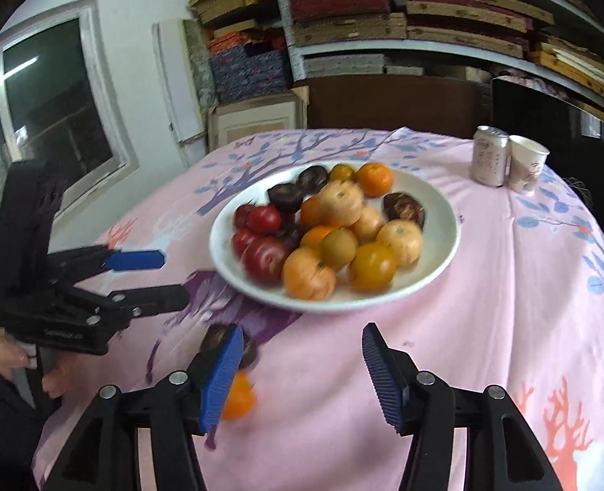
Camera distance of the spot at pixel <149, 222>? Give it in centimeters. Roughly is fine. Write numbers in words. Thirty-eight centimetres
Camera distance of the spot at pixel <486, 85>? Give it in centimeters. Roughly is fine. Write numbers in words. Seventy-two centimetres
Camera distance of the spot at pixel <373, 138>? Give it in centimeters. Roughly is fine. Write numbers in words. Fifty-one centimetres
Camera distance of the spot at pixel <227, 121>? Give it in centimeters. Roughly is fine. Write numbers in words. One hundred thirty-three centimetres
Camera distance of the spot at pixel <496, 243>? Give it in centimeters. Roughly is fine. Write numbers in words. Twenty-two centimetres
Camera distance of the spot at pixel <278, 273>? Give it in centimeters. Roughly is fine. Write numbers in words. Twenty centimetres
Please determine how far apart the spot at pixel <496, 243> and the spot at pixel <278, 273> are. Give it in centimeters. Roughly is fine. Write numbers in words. Twenty-four centimetres
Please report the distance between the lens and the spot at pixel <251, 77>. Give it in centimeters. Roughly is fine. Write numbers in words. One hundred twenty-six centimetres
